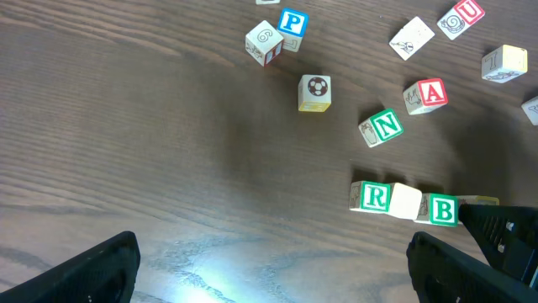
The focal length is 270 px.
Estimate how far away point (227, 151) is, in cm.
29.4
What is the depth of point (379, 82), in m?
0.325
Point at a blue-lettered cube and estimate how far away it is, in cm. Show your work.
Pixel: (294, 19)
Opposite edges: (278, 26), (303, 33)
Size in the image = √((303 - 278)² + (33 - 26)²) = 26 px
True size ≈ 2.8 cm
Depth = focal length · true size / size in the image = 270 · 2.8 / 26 = 29.1 cm
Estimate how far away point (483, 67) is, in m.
0.338
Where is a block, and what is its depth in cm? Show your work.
Pixel: (415, 34)
Opposite edges: (402, 28), (420, 48)
Size in the image = √((420 - 402)² + (48 - 28)²) = 27 px
True size ≈ 3.0 cm
Depth = focal length · true size / size in the image = 270 · 3.0 / 27 = 30.0 cm
